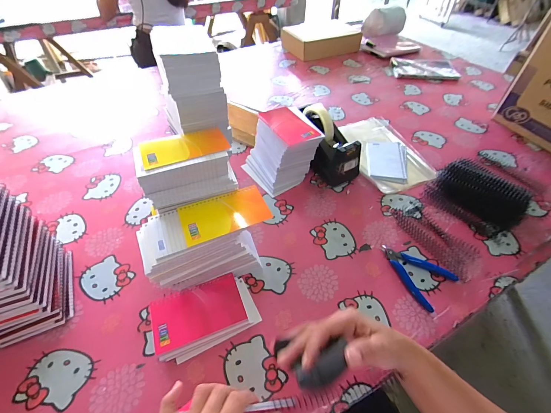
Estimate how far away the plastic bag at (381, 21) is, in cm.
122.1
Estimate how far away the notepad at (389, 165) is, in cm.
66.2
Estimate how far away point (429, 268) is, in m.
0.467
